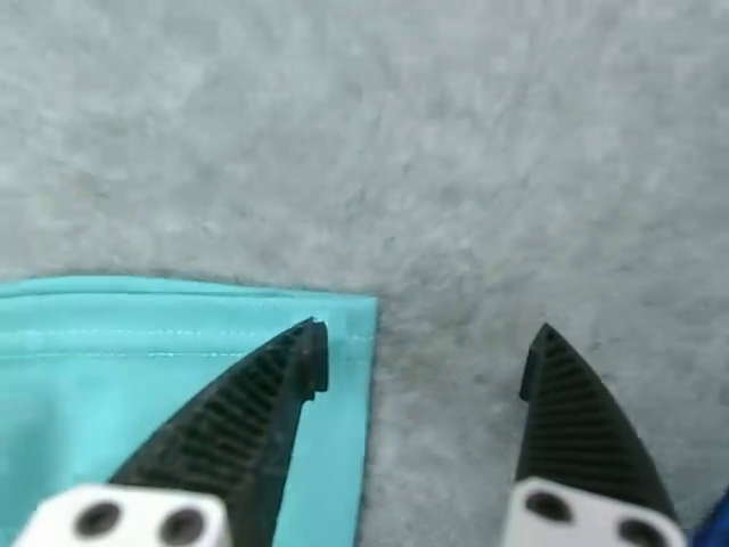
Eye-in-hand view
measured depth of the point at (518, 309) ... 14.5 cm
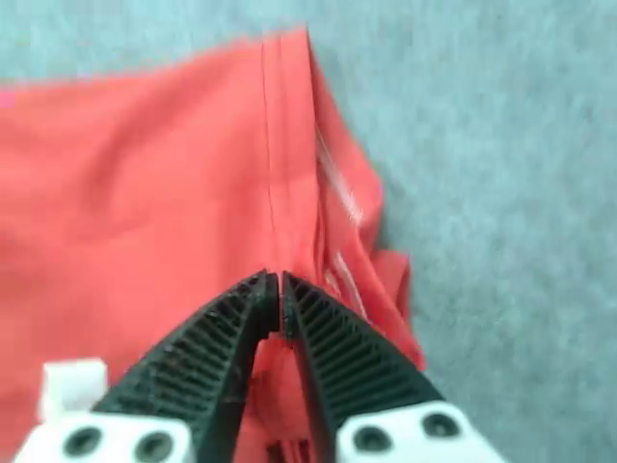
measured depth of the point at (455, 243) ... 17.5 cm
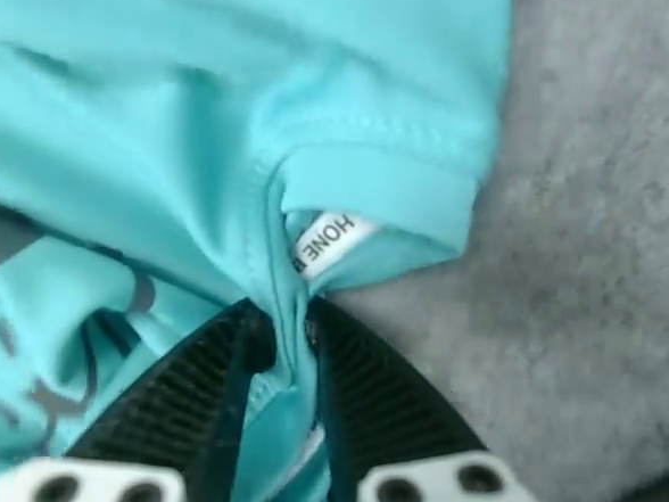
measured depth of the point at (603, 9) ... 10.3 cm
